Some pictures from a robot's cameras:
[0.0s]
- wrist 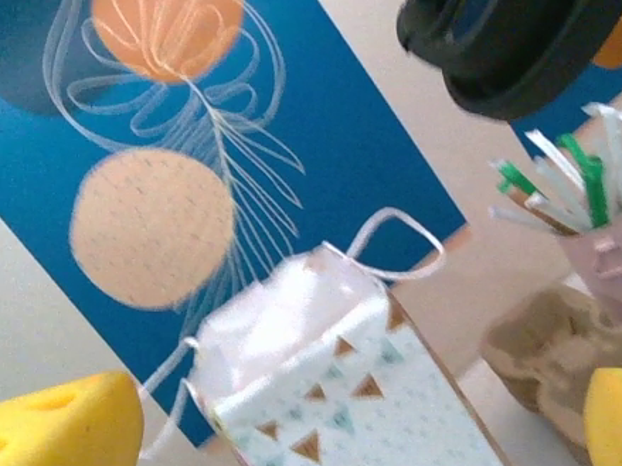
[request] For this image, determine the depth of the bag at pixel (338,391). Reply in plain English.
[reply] Estimated at 29.9 centimeters.
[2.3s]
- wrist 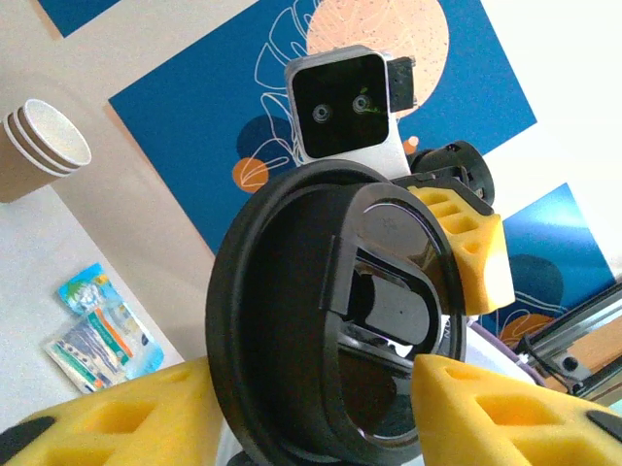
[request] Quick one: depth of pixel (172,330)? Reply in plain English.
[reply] 70.3 centimeters.
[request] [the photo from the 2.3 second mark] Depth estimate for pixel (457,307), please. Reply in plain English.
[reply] Somewhere near 11.9 centimeters.
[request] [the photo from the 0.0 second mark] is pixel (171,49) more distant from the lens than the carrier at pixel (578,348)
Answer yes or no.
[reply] yes
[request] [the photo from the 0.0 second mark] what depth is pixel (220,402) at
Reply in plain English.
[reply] Maybe 30.1 centimeters.
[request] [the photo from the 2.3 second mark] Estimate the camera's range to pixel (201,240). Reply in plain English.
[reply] Roughly 67.7 centimeters from the viewpoint.
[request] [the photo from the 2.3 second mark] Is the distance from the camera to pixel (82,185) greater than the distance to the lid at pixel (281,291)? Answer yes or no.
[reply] yes
